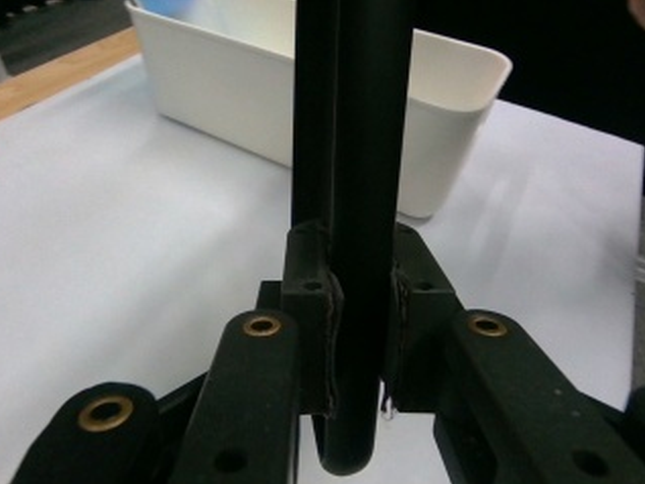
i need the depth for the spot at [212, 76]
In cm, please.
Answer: 32 cm
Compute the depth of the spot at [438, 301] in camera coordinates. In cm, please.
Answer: 8 cm
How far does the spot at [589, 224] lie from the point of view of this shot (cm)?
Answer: 34 cm
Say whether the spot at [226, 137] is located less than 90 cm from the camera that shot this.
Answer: yep
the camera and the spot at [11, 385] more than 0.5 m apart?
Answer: nope
